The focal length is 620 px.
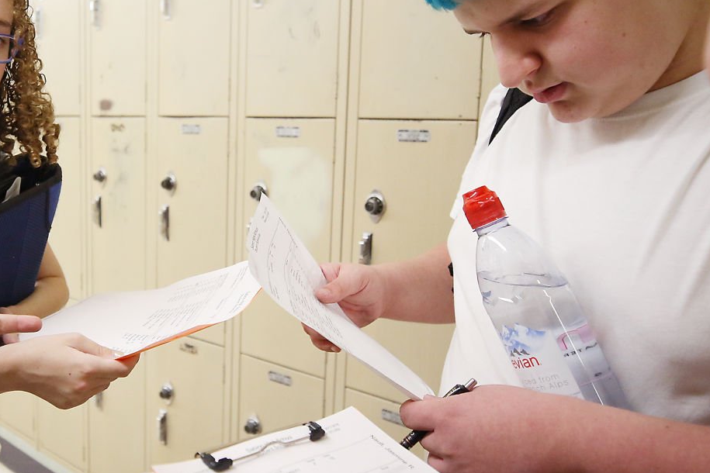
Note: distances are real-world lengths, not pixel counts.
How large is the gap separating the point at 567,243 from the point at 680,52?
29cm

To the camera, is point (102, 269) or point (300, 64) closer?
point (300, 64)

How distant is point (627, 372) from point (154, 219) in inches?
75.5

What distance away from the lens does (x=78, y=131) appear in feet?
8.56

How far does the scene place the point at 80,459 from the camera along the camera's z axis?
8.86 feet

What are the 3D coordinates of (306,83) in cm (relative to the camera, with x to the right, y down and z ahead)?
(-17, -49, 201)

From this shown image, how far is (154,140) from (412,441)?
72.6 inches

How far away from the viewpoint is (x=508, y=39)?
35.9 inches

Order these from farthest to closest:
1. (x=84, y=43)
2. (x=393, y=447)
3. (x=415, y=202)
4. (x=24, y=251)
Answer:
(x=84, y=43) > (x=415, y=202) > (x=24, y=251) > (x=393, y=447)

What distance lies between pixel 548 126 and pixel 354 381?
1.18 metres

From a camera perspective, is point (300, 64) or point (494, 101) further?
point (300, 64)

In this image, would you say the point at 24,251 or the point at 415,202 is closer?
the point at 24,251

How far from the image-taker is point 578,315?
890 mm

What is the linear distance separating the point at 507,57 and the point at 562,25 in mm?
83

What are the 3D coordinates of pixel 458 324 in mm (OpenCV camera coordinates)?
(161, 144, 1078)

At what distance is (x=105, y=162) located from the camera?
2519 millimetres

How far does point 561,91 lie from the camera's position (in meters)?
0.94

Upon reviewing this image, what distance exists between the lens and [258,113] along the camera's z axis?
2101mm

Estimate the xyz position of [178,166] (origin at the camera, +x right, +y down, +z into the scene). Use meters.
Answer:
(-0.68, -0.27, 2.30)

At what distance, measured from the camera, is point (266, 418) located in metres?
2.20

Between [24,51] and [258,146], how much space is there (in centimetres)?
95

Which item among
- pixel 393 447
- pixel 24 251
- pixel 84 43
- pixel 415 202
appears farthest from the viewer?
pixel 84 43

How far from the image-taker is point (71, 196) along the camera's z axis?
8.78 feet
